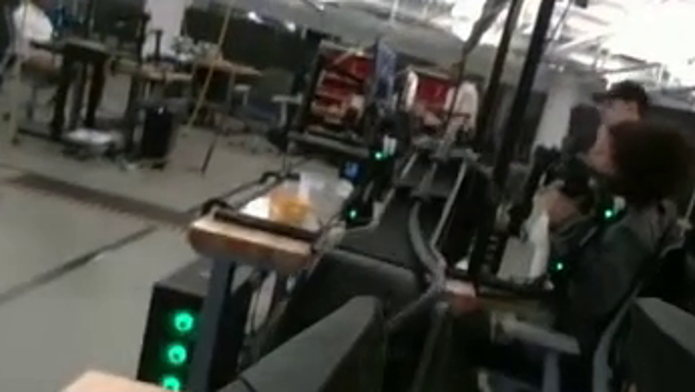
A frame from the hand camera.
Point x=209, y=252 is at a depth of 177 centimetres.
Depth-wise, of point x=316, y=232 and point x=147, y=97, the nearer is point x=316, y=232.
Measured point to point, point x=147, y=97 and point x=15, y=153 are 108 centimetres apart.
